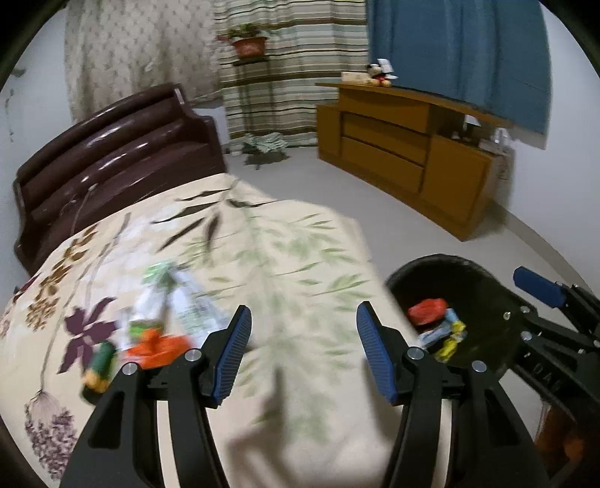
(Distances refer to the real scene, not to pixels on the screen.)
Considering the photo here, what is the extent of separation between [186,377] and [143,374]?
0.021 metres

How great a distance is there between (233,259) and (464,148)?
1.101 meters

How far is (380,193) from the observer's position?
4.692 ft

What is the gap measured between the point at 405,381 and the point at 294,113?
2242 mm

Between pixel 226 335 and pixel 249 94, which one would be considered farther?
pixel 249 94

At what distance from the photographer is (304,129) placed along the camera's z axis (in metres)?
1.986

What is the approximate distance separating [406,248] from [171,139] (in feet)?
6.605

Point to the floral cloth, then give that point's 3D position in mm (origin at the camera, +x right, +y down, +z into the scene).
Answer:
(263, 263), at (-40, 11, 225)

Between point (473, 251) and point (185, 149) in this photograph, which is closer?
point (473, 251)

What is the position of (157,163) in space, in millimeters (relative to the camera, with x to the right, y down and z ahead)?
(-1078, -654, 1361)

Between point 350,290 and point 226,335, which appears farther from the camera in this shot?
point 350,290

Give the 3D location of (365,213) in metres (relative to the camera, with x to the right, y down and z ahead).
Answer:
(0.359, -0.225, 1.281)

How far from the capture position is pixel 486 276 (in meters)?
0.305

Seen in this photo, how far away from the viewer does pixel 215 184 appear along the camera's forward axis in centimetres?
40.6

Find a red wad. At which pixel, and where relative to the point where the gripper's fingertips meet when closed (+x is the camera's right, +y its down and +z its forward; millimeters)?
[428,310], offset (231, 72, 243)

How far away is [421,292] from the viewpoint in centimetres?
38.7

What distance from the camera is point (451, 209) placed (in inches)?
40.36

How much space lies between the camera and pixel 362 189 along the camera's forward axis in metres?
1.474

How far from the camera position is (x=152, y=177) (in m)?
1.299
